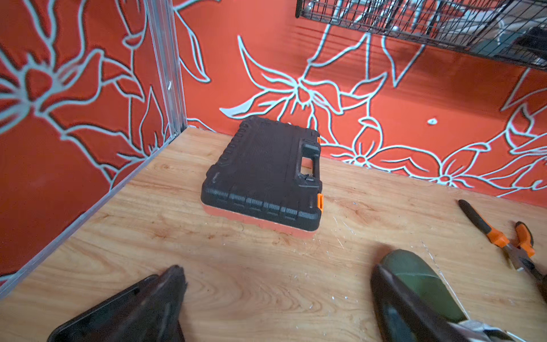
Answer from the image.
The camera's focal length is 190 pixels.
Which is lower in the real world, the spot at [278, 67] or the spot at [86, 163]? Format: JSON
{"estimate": "spot at [86, 163]"}

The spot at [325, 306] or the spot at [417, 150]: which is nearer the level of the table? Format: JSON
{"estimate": "spot at [325, 306]"}

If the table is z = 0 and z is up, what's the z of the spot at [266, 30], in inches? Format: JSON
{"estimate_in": 9.1}

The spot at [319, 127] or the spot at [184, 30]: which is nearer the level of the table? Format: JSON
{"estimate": "spot at [319, 127]"}

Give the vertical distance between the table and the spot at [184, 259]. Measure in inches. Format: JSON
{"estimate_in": 0.0}

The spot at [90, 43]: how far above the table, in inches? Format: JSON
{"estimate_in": 7.4}

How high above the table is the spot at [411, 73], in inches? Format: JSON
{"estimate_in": 8.3}

